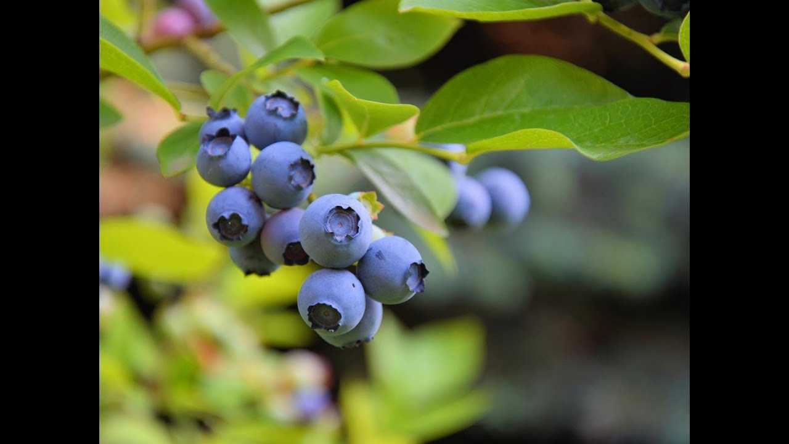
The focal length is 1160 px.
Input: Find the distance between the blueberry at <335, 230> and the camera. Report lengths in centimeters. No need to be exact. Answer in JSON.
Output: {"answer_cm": 23}
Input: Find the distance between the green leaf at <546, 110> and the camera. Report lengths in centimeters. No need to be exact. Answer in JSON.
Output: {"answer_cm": 25}
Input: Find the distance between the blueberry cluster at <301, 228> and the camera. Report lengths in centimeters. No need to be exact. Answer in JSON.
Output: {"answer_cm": 23}
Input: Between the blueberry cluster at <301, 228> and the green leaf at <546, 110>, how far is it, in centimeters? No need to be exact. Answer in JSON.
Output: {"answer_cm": 6}
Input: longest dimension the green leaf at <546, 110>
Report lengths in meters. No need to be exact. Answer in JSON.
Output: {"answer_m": 0.06}
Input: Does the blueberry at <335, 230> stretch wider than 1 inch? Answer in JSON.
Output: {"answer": false}
